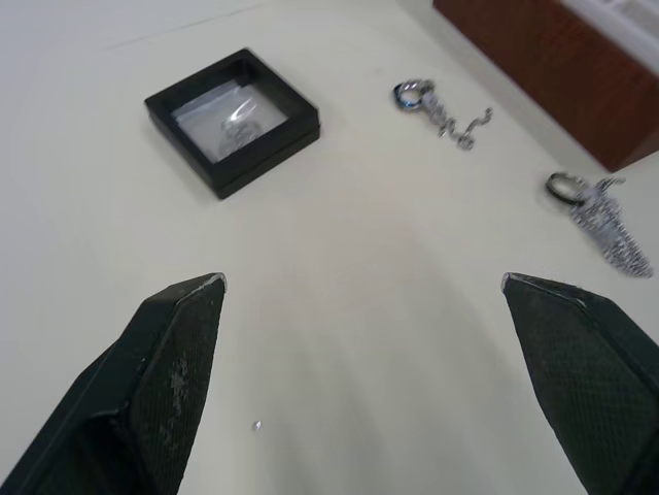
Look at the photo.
- Tell me which of point (623, 269) and the display case at (231, 118) is more distant from the lens.
- the display case at (231, 118)
- If you stretched a string from the display case at (231, 118) straight to point (591, 299), how long would it be?
- approx. 19.8 centimeters
- What depth would a depth sensor at the camera report for point (619, 110)?
- approx. 19.1 centimeters
